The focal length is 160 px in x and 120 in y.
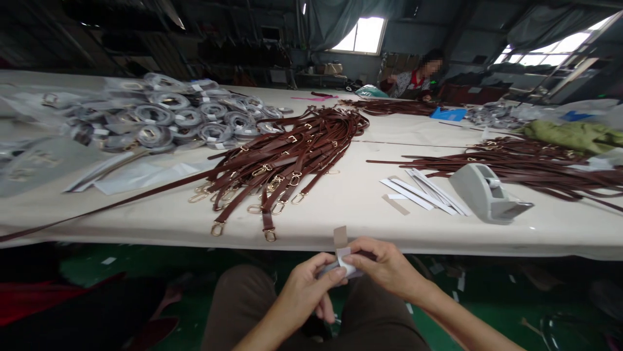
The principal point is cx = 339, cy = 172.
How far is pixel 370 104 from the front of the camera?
1294 mm

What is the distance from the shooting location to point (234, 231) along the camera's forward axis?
0.368m

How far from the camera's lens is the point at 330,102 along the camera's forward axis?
1.340m

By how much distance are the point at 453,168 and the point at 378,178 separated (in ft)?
1.058

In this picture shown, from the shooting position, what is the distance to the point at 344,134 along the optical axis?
69.9 centimetres

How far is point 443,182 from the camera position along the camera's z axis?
0.529 metres

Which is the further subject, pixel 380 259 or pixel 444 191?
pixel 444 191

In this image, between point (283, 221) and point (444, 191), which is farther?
point (444, 191)

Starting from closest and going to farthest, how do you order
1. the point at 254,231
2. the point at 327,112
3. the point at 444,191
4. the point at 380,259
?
the point at 380,259
the point at 254,231
the point at 444,191
the point at 327,112

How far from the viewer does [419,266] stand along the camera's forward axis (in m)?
0.953

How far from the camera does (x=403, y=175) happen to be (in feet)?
1.801

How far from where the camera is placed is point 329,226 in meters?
0.377

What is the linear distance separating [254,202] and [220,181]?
0.496 feet

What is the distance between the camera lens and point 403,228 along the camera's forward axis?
37.7 centimetres

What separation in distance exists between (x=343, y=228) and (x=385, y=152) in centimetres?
52.5

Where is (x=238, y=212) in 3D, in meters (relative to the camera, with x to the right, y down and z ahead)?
(-0.241, 0.127, 0.375)

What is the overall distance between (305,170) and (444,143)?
2.464ft

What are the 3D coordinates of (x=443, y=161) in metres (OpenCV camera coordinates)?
(0.421, -0.060, 0.632)

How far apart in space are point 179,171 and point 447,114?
1548 mm

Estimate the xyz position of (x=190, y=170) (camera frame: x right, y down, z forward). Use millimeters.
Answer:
(-443, -11, 469)

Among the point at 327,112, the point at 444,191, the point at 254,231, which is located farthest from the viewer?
the point at 327,112

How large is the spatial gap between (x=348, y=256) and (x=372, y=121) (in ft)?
3.295

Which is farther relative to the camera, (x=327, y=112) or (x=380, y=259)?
(x=327, y=112)
